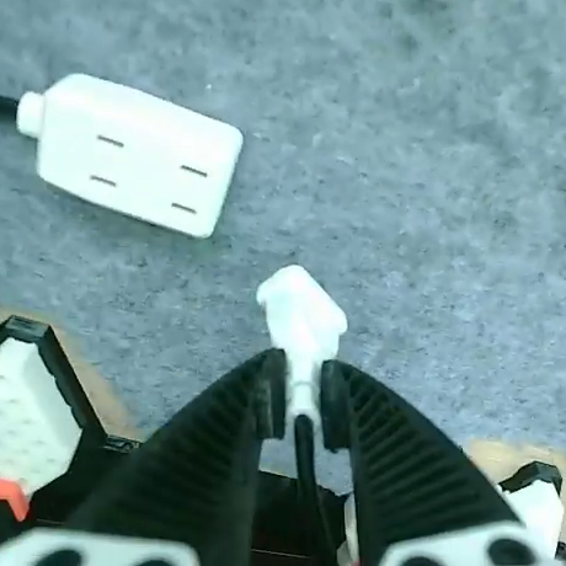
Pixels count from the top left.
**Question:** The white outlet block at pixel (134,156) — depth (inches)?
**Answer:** About 5.6 inches from the camera.

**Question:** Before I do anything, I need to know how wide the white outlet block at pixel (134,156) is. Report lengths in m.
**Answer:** 0.032 meters

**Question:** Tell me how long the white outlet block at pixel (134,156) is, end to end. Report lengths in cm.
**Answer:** It's 5.5 centimeters long.

